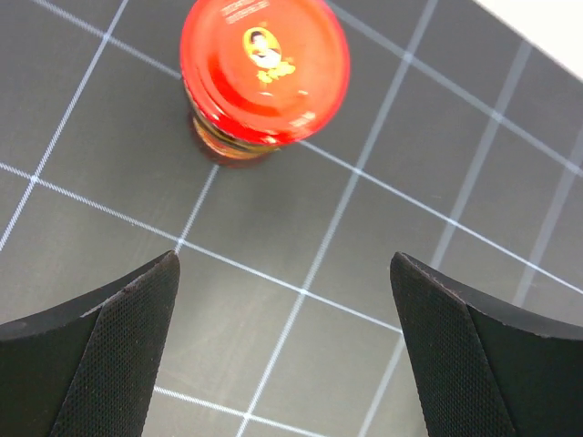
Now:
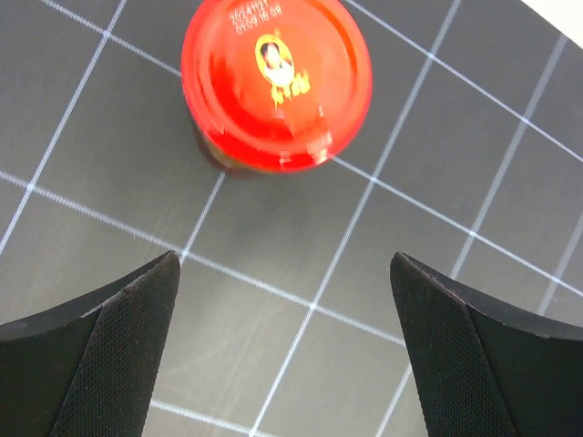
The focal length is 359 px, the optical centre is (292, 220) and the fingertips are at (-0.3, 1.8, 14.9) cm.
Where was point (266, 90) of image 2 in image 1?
[255, 72]
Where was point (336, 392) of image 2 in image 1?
[327, 376]
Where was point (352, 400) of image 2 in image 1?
[343, 382]
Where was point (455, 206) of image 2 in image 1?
[434, 196]
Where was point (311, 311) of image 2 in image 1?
[302, 297]
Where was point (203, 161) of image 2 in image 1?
[197, 154]
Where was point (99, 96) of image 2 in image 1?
[99, 94]
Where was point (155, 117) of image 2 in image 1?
[151, 114]
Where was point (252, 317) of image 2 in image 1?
[246, 303]
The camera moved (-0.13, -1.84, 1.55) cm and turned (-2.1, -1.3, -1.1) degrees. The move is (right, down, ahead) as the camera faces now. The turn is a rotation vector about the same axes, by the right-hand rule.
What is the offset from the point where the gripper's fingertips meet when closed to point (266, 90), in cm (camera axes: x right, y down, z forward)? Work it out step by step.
Same point in image 1: (255, 72)
Lens distortion: small
Corrected for the turn = (255, 72) rotated by (2.1, 1.3, 1.1) degrees = (266, 56)
Parallax in y = 56 - 90 = -34 px
Pixels from centre = 56 - 220 = -164 px
Depth = (focal length * move down - pixels from centre * move ahead) / parallax = (359 * (-1.84) - (-164) * 1.55) / (-34) = (-660.56 - (-254.2)) / (-34) = -406.36 / (-34) = 12.0 cm
Right of the camera = (x - centre x) * depth / focal length = (266 - 292) * 12.0 / 359 = -0.9 cm
Down from the camera = (y - centre y) * depth / focal length = (90 - 220) * 12.0 / 359 = -4.3 cm
Offset = (right, down, depth) - fingertips = (-0.9, -4.3, 12.0) - (-0.3, 1.8, 14.9) = (-0.6, -6.1, -2.9) cm
Between the fingers? no
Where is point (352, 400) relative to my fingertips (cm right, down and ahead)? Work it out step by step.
Same point in image 1: (343, 382)
Lens distortion: small
Corrected for the turn = (343, 382) rotated by (2.1, 1.3, 1.1) degrees = (348, 368)
Parallax in y = 368 - 400 = -32 px
Pixels from centre = 368 - 220 = 148 px
Depth = (focal length * move down - pixels from centre * move ahead) / parallax = (359 * (-1.84) - 148 * 1.55) / (-32) = (-660.56 - 229.4) / (-32) = -889.96 / (-32) = 27.8 cm
Right of the camera ~ 4.7 cm
Down from the camera ~ 14.1 cm
Offset = (right, down, depth) - fingertips = (4.7, 14.1, 27.8) - (-0.3, 1.8, 14.9) = (5.0, 12.3, 12.9) cm
Between the fingers? no
